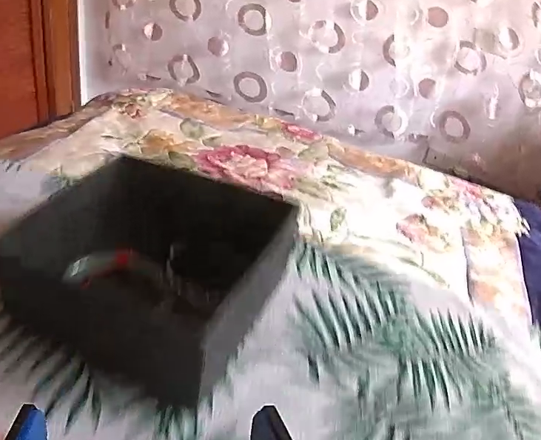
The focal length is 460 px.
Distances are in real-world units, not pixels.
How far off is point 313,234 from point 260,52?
1.33 metres

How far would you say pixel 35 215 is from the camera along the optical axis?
0.743ft

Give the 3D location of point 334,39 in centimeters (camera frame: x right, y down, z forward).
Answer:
(31.5, -78.5, 188.0)

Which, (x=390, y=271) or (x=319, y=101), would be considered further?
(x=319, y=101)

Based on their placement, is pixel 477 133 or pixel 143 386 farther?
pixel 477 133

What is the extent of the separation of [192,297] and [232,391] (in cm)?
6.9

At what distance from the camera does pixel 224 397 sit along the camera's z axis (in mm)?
210

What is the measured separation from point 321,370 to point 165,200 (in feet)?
0.48

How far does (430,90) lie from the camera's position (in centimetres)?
187.1

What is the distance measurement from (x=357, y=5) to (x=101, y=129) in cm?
126.3

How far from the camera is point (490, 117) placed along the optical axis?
1828 millimetres

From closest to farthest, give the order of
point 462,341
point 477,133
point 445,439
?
point 445,439
point 462,341
point 477,133

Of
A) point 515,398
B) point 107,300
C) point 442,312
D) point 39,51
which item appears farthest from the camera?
point 39,51

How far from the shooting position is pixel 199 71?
2088mm

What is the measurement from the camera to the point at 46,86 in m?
1.26

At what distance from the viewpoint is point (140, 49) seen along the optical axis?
2088 mm

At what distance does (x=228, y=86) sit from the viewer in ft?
6.87

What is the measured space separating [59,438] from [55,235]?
122 millimetres

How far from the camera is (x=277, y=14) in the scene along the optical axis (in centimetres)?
188.3

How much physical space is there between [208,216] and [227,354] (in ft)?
0.35

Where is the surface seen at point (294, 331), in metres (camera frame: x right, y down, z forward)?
(0.015, 0.063, 0.260)

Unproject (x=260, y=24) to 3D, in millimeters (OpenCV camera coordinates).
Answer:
(-1, -873, 1921)

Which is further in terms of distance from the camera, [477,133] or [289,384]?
[477,133]
